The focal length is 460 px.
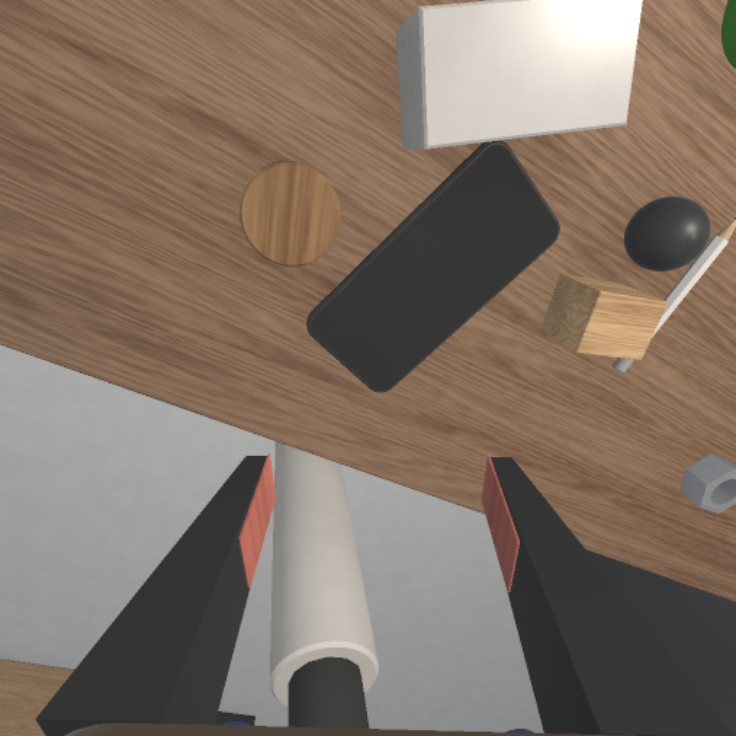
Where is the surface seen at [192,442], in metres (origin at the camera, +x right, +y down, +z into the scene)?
(-0.472, 0.199, 1.224)

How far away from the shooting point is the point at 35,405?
3.639ft

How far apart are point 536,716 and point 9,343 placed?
106.40 inches

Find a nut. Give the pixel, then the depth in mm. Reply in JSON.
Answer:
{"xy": [709, 478], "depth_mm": 350}

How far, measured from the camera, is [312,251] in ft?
0.70

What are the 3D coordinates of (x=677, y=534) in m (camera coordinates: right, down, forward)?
(0.270, 0.146, 0.400)

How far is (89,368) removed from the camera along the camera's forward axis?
0.25m

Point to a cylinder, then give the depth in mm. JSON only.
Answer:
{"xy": [289, 214], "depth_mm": 206}

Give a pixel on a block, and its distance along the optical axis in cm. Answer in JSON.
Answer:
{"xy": [603, 317], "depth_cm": 24.6}

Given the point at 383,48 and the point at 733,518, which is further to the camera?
the point at 733,518

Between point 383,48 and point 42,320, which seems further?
point 42,320

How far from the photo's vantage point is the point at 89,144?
0.21 metres

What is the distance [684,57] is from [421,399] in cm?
22.8

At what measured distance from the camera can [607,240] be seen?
27.0 cm

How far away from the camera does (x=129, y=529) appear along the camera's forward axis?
1310 millimetres

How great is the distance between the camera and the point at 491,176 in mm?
235

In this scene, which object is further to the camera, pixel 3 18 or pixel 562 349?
pixel 562 349

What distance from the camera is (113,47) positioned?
19.4 centimetres

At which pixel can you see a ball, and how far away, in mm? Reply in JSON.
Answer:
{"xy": [667, 234], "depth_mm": 236}

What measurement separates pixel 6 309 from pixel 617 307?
318mm

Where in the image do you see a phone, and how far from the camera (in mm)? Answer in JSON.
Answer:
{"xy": [436, 269], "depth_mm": 252}

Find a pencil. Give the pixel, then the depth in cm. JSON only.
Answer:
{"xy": [688, 280], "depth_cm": 28.3}

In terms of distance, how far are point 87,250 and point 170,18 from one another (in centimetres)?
11.1
